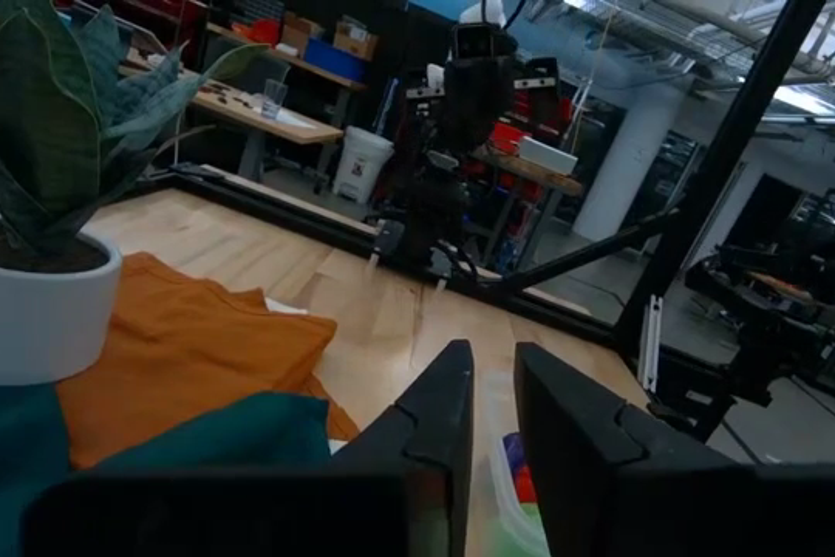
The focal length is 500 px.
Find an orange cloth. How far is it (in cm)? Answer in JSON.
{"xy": [203, 350], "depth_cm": 38.0}
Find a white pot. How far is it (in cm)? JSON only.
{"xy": [28, 316], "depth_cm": 29.2}
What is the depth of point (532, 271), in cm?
81.1
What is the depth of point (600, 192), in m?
5.47
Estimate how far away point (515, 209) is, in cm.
346.4
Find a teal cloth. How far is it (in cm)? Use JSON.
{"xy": [265, 432], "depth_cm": 31.5}
